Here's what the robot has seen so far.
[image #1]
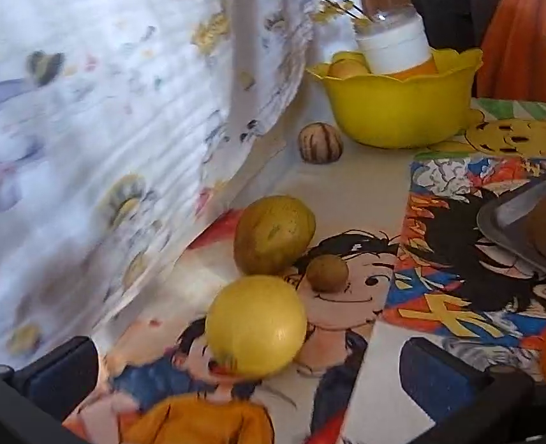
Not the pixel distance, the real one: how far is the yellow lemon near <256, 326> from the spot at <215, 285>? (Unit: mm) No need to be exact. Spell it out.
one hundred eight millimetres
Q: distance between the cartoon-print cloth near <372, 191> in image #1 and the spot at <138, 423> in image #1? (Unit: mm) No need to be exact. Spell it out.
three hundred sixteen millimetres
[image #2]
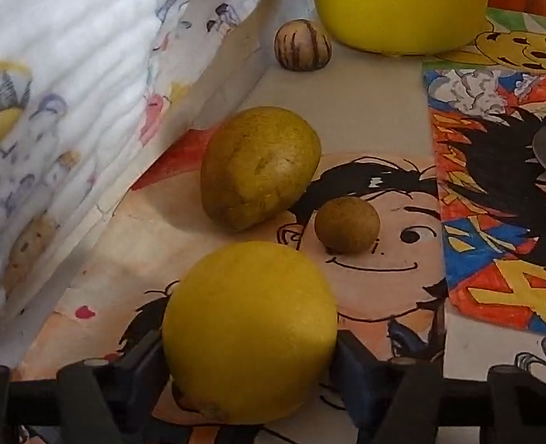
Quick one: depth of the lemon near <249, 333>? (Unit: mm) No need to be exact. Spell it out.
one hundred twenty millimetres
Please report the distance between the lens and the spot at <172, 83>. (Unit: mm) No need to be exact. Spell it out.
two hundred fourteen millimetres
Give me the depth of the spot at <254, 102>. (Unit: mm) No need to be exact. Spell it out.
three hundred sixty-one millimetres
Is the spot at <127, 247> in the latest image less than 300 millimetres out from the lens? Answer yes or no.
yes
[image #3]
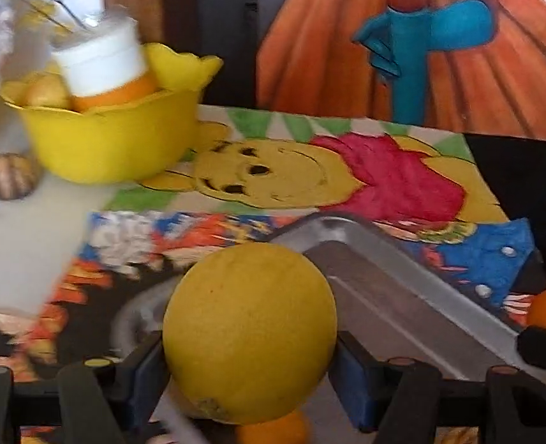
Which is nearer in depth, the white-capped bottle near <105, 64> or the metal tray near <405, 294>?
the metal tray
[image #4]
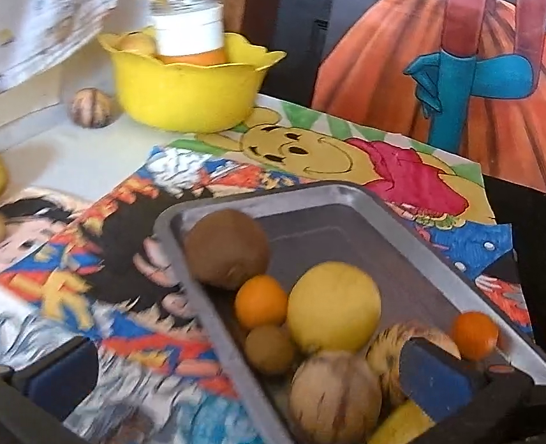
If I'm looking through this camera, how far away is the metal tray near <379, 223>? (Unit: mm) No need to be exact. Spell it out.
four hundred ten millimetres
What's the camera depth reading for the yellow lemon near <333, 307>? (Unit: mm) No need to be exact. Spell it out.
two hundred sixty millimetres
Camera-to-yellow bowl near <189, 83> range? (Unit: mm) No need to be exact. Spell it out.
four hundred seventy-five millimetres
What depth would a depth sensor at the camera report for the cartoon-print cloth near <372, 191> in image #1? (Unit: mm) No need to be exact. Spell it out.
four hundred fifty-nine millimetres
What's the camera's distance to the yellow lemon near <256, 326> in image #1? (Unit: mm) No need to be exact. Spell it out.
two hundred forty millimetres
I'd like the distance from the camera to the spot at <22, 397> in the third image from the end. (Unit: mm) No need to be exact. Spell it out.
eighty-seven millimetres
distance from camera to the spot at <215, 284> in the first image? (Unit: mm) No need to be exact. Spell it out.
three hundred forty-two millimetres
